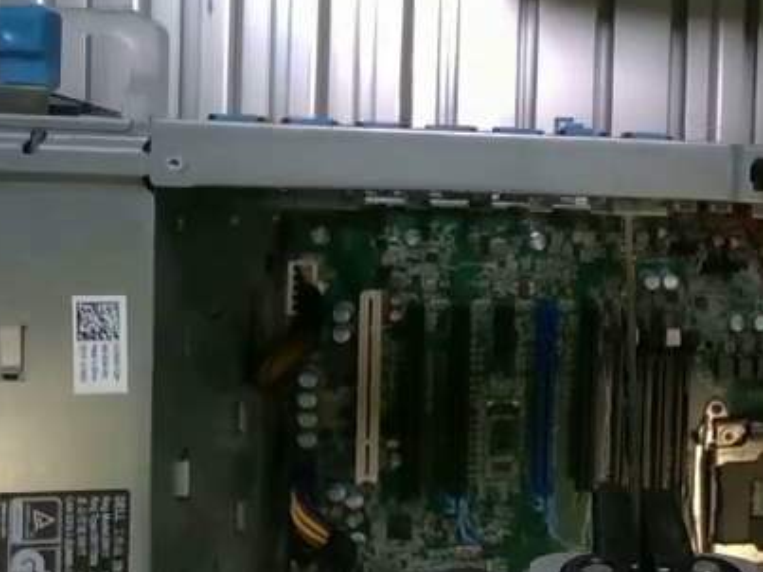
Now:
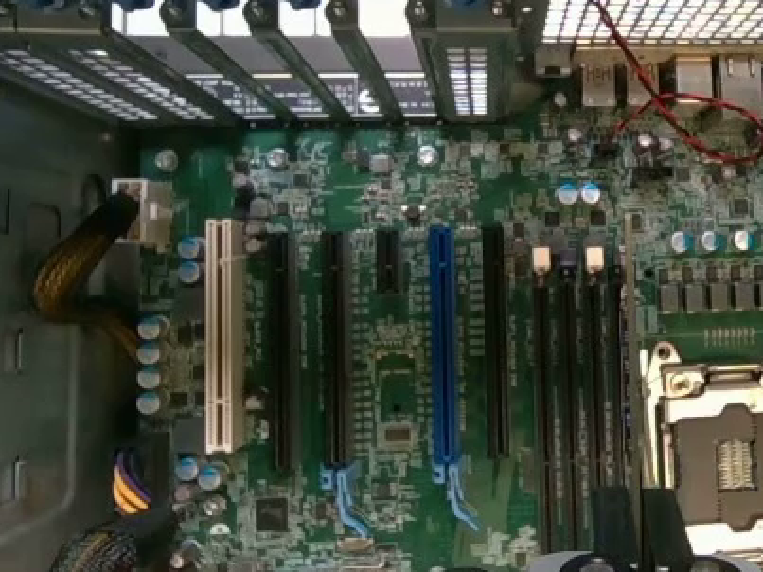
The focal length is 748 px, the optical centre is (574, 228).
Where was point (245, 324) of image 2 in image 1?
[382, 376]
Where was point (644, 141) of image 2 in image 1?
[717, 240]
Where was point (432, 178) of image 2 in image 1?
[540, 260]
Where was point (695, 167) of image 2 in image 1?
[753, 259]
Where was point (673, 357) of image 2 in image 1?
[722, 412]
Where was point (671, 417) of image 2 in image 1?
[718, 461]
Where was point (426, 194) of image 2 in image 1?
[535, 272]
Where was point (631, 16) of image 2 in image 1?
hidden
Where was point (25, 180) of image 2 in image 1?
[244, 280]
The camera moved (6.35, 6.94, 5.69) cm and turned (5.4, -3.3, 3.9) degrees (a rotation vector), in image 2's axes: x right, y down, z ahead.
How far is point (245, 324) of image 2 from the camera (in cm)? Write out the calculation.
Match in image 1: (382, 376)
Lens distortion: small
Corrected for the turn = (382, 376) rotated by (-5.4, 3.3, -3.9) degrees = (436, 460)
Shift in x = 436 - 245 = 191 px
Pixels from centre = 436 - 574 = -138 px
Depth = (focal length · move right - pixels from centre · move ahead) / shift = (748 · 6.35 - (-138) · 5.69) / 191 = (4749.8 - (-785.22)) / 191 = 5535.02 / 191 = 29.0 cm
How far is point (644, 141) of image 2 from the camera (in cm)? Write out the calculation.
Match in image 1: (717, 240)
Lens distortion: small
Corrected for the turn = (717, 240) rotated by (-5.4, 3.3, -3.9) degrees = (766, 300)
Shift in y = 300 - 141 = 159 px
Pixels from centre = 300 - 228 = 72 px
Depth = (focal length · move down - pixels from centre · move ahead) / shift = (748 · 6.94 - 72 · 5.69) / 159 = (5191.12 - 409.68) / 159 = 4781.44 / 159 = 30.1 cm
